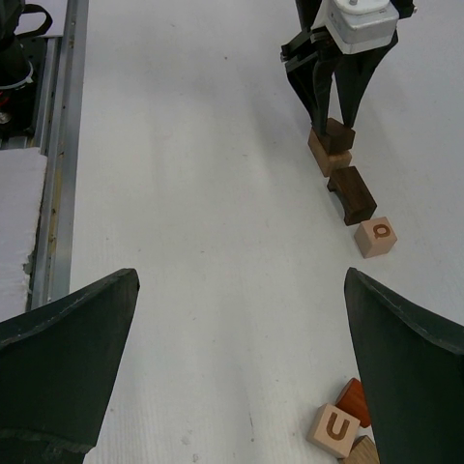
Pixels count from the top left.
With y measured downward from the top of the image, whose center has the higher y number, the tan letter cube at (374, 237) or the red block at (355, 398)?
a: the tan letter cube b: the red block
b
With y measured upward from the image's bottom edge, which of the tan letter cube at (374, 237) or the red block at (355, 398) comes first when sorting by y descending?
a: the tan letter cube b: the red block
a
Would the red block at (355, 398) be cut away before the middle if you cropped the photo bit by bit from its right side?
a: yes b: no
a
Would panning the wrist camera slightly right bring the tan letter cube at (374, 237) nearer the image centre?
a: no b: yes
b
